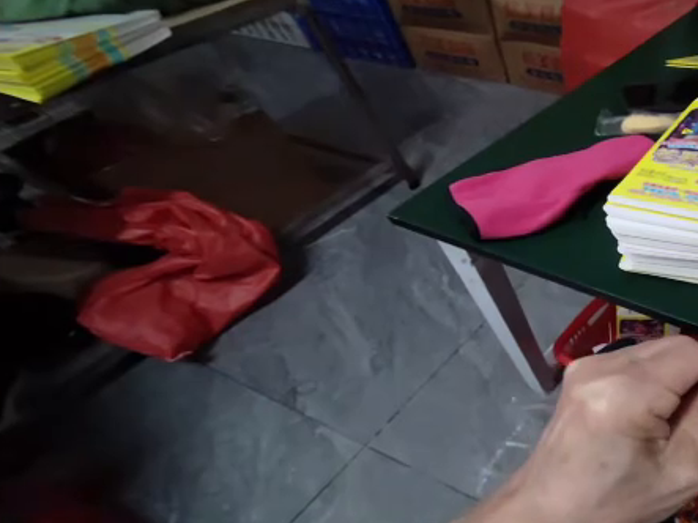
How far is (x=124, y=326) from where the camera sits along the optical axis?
1.588 metres

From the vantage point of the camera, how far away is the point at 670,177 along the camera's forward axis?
0.318 m

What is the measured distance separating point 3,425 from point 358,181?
1101 millimetres

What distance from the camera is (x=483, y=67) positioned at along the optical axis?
2059 millimetres

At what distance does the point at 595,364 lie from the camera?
15.6 centimetres

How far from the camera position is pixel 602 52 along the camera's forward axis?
4.039 ft

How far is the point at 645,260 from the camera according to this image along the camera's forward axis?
1.061 ft

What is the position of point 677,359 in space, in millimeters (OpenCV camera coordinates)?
(102, 44, 141)

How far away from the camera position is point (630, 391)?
13.4 cm

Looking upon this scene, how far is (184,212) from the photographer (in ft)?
4.824

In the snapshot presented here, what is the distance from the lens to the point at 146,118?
4.680 ft

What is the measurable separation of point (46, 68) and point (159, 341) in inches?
32.31

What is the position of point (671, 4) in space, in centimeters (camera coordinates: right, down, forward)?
(65.7, -77.4, 94.7)

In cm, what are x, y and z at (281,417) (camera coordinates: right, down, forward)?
(-13.7, 47.7, 134.9)
